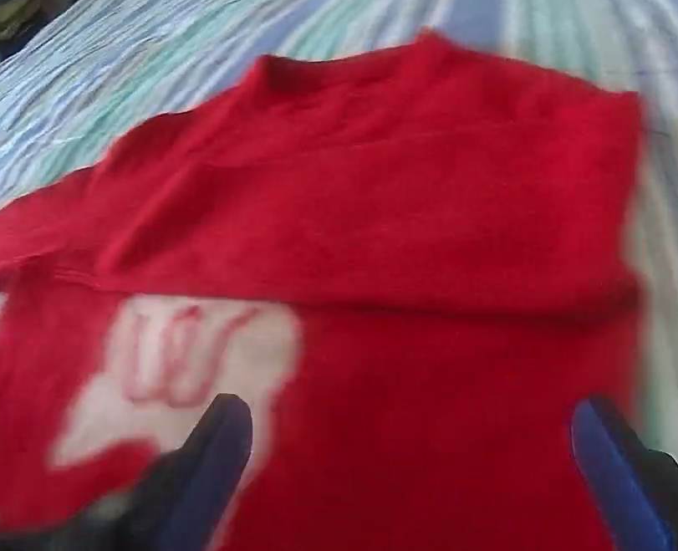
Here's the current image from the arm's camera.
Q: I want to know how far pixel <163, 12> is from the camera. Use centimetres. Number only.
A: 75.7
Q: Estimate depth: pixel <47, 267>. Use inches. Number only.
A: 11.0
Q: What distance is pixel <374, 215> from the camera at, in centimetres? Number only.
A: 22.8
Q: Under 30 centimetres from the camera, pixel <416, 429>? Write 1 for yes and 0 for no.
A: 1
